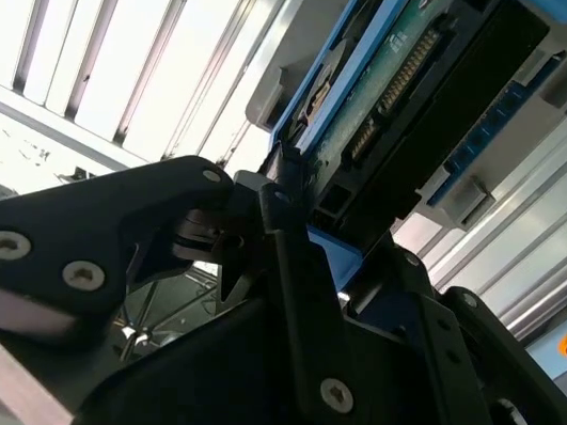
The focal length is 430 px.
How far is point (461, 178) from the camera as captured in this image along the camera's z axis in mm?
311

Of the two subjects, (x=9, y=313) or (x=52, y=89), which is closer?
(x=9, y=313)

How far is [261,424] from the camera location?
63 millimetres

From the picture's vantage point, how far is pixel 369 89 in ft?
0.408

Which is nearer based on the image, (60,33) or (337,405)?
(337,405)

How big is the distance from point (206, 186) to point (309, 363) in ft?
0.175

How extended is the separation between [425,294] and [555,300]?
0.390m

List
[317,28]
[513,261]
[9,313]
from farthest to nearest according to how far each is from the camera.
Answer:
[513,261]
[317,28]
[9,313]

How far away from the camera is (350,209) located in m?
0.123

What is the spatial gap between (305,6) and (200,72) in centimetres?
8.9

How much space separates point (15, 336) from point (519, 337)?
49.1 centimetres

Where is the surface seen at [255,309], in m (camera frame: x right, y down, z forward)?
(-0.005, 0.019, 0.083)

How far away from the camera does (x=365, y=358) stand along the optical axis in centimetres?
8.4

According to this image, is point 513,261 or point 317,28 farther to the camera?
point 513,261

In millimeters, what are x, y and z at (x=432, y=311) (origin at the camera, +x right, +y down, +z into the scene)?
(35, 23, 97)

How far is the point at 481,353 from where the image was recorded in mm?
108

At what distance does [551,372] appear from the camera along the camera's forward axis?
1.366 feet

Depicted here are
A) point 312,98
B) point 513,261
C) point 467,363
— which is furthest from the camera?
point 513,261

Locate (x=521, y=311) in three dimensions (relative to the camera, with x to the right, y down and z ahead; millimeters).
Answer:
(244, 101, 424)

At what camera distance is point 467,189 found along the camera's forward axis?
33.7cm

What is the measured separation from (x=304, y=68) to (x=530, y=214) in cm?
23.5

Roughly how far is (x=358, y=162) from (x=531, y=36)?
5.1 cm

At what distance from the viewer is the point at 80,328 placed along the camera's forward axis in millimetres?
64
